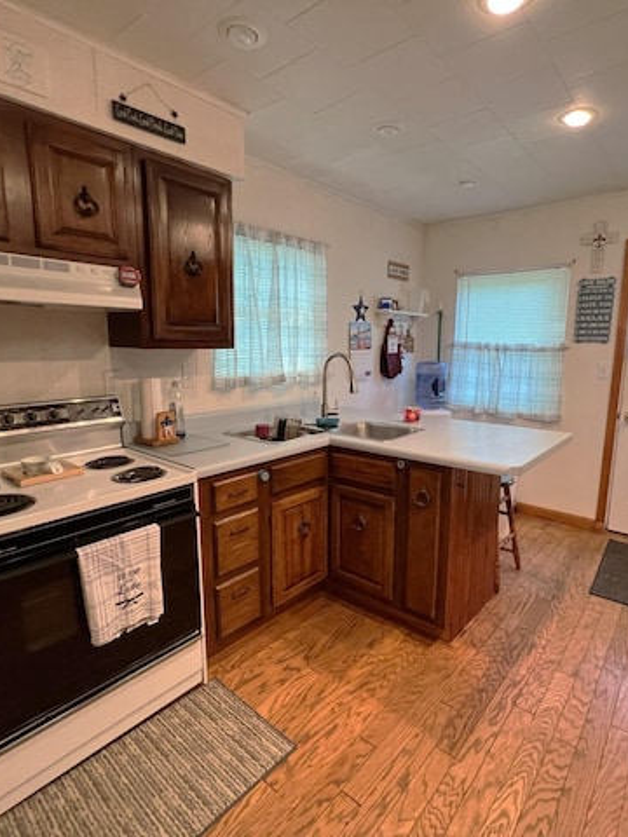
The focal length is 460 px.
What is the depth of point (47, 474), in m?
1.659
